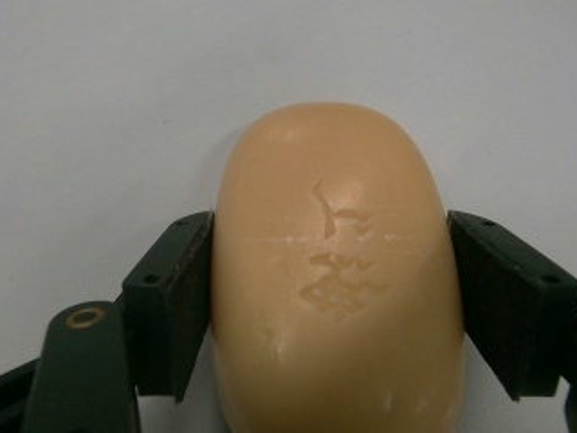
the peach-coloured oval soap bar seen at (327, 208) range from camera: 7.8cm
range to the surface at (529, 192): 12.0cm
